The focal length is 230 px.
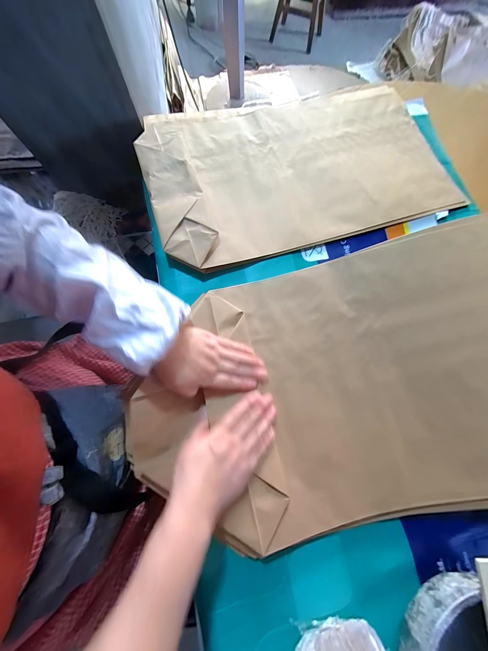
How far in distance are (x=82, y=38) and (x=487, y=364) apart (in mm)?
800

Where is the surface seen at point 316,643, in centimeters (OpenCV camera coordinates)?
(8.7, 38.1, 27.5)

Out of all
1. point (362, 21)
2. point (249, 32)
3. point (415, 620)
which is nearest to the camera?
point (415, 620)

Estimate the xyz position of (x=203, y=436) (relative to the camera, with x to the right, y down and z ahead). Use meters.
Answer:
(-0.052, 0.140, 0.291)

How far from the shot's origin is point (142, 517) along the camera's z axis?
0.351m

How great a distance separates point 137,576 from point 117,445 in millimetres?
148

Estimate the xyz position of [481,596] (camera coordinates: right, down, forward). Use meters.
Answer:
(0.256, 0.292, 0.247)

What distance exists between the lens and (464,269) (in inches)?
13.13

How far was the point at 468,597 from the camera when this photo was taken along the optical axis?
0.818 feet

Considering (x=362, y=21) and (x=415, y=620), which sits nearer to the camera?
(x=415, y=620)

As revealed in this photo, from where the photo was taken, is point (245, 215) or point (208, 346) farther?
point (245, 215)

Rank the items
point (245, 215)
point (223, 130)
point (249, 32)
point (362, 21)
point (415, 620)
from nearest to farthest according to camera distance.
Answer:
point (415, 620) → point (245, 215) → point (223, 130) → point (249, 32) → point (362, 21)

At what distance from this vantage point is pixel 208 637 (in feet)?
0.944

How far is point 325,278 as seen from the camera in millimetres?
367

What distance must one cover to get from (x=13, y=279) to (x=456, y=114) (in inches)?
36.15

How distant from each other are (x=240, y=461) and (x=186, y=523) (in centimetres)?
8.2

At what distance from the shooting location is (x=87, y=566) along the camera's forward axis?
0.925 feet

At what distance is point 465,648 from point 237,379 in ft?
1.523

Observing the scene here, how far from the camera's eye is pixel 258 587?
0.987ft

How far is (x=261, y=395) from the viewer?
32.9 centimetres

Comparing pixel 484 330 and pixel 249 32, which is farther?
pixel 249 32

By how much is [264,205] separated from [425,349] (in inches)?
14.34

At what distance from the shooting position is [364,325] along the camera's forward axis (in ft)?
1.132
